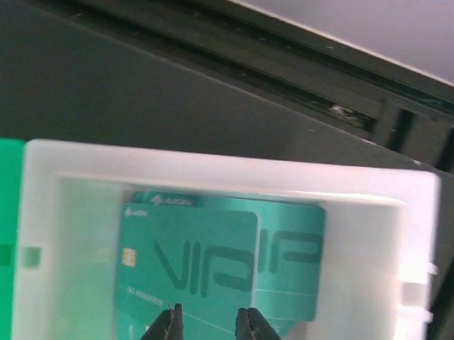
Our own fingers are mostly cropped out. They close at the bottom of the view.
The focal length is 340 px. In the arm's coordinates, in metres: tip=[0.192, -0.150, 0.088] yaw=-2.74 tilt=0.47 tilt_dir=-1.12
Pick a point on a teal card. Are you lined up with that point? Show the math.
Teal card: at (189, 257)
Going straight down, the gripper lands at: (212, 284)
Error right in the image ≈ -0.010 m
Error up in the image ≈ 0.012 m
Image right, in the arm's axes = (cos(yaw), sin(yaw)) = (cos(-2.74), sin(-2.74)) = (-0.920, -0.391)
Image up, in the arm's axes = (-sin(yaw), cos(yaw)) = (0.391, -0.920)
Move = error right · image right + error up · image up = -0.010 · (-0.920, -0.391) + 0.012 · (0.391, -0.920) = (0.014, -0.007) m
New position = tip + move = (0.192, -0.150) + (0.014, -0.007) = (0.206, -0.157) m
Length of the move = √(0.014² + (-0.007)²) = 0.016 m
Lined up (within 0.02 m)? 0.016 < 0.02, so yes
